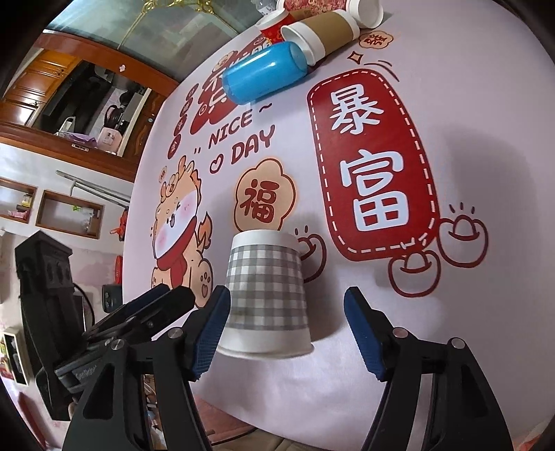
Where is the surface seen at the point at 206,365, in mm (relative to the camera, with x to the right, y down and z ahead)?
(-34, 54, 73)

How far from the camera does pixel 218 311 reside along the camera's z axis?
3.83 inches

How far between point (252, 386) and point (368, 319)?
7.01 inches

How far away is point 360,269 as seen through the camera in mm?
154

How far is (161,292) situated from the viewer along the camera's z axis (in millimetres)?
200

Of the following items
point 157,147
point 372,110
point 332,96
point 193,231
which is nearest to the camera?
point 372,110

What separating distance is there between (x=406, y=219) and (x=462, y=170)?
0.066 m

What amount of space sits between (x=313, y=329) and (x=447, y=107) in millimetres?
234

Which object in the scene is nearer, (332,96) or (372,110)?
(372,110)

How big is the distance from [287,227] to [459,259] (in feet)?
0.491

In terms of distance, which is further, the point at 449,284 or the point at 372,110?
the point at 372,110

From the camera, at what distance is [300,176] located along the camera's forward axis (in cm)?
19.7

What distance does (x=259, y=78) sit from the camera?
20.5cm

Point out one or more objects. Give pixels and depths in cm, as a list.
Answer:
- checked cup (267,295): 13.4 cm

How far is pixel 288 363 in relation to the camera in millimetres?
172

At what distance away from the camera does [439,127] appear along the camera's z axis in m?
0.128

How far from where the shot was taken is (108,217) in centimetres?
118.0

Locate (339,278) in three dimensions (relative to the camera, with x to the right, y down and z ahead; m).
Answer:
(0.041, 0.032, 0.162)
